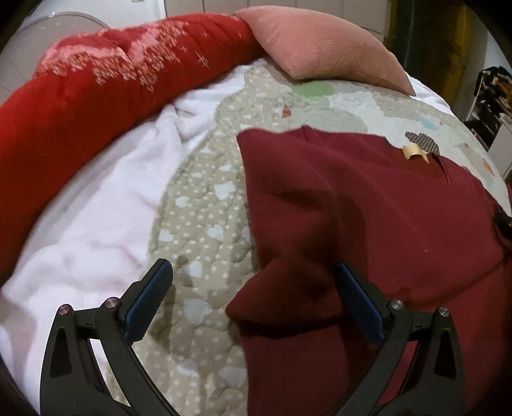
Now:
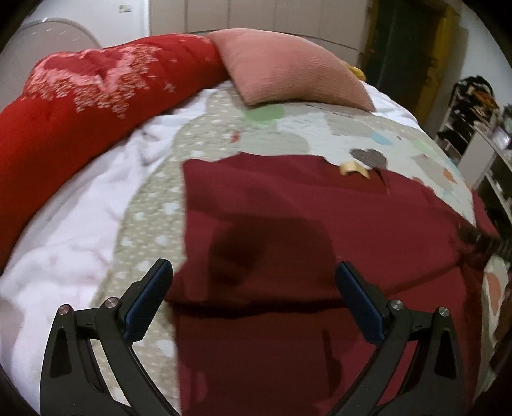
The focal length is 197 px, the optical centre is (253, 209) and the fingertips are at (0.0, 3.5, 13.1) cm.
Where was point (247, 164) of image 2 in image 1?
[314, 139]
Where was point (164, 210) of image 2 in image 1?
[214, 193]
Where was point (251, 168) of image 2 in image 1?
[318, 144]
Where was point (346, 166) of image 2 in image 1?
[409, 149]
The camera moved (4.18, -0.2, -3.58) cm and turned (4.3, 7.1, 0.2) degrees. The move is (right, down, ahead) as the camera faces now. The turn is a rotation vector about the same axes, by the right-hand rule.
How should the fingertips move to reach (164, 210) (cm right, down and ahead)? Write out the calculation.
In image 1: (214, 193)
Lens distortion: too large to triangulate
Estimated depth: about 18.9 cm
Right of the camera: about -9.2 cm
Down from the camera: about 0.1 cm
Offset = (right, down, depth) - fingertips = (-9.2, 0.1, 18.9) - (0.0, 3.5, 13.1) = (-9.2, -3.4, 5.8) cm
Would the fingertips close on that exact spot? no
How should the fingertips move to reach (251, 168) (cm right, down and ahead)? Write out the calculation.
In image 1: (318, 144)
Lens distortion: too large to triangulate
Estimated depth: about 21.8 cm
Right of the camera = (x - centre x) * depth / focal length = (251 - 253) * 21.8 / 197 = -0.2 cm
Down from the camera = (y - centre y) * depth / focal length = (168 - 209) * 21.8 / 197 = -4.5 cm
Offset = (right, down, depth) - fingertips = (-0.2, -4.5, 21.8) - (0.0, 3.5, 13.1) = (-0.2, -8.0, 8.7) cm
Would the fingertips close on that exact spot? no
